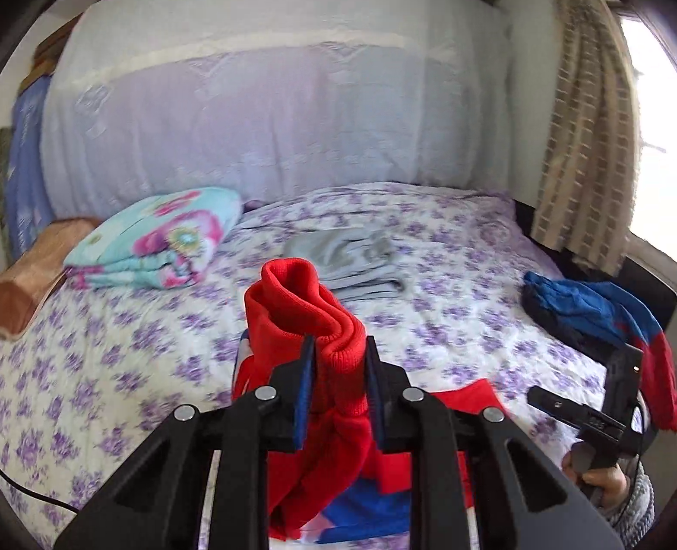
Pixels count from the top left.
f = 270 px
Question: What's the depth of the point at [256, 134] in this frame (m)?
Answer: The point at [256, 134] appears at a camera distance of 0.733 m.

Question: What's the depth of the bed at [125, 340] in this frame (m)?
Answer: The bed at [125, 340] appears at a camera distance of 0.328 m.

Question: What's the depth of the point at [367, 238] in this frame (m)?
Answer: The point at [367, 238] appears at a camera distance of 0.583 m.

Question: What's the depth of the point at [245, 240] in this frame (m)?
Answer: The point at [245, 240] appears at a camera distance of 0.708 m.

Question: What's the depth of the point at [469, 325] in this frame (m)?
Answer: The point at [469, 325] appears at a camera distance of 0.444 m.

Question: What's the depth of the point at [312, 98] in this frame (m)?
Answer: The point at [312, 98] appears at a camera distance of 0.704 m.

